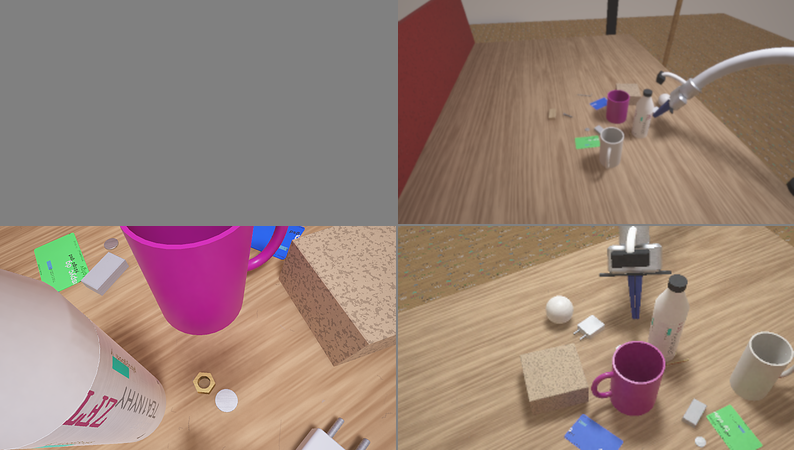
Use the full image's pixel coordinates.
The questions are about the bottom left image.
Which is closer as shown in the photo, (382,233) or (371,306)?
(371,306)

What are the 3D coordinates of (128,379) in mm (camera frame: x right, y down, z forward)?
(-35, 21, 110)

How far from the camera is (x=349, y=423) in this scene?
0.165m

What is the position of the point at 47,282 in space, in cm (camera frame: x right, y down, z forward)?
(-17.4, -6.4, 25.5)

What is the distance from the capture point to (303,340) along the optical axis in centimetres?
19.5

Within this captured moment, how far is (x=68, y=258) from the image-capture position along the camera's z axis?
0.878ft

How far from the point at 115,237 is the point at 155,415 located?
0.227 m

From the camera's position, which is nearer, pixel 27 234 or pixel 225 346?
pixel 225 346

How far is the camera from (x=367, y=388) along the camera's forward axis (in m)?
0.174

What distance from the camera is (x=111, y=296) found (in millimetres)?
238

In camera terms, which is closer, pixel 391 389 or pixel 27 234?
pixel 391 389

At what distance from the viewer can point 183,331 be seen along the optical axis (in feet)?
0.689

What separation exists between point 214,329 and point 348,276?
0.109 meters

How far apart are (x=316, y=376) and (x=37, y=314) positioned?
18.9 centimetres

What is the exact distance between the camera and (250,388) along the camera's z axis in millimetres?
183

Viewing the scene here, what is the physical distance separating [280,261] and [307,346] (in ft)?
0.324

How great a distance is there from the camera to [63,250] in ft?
0.900
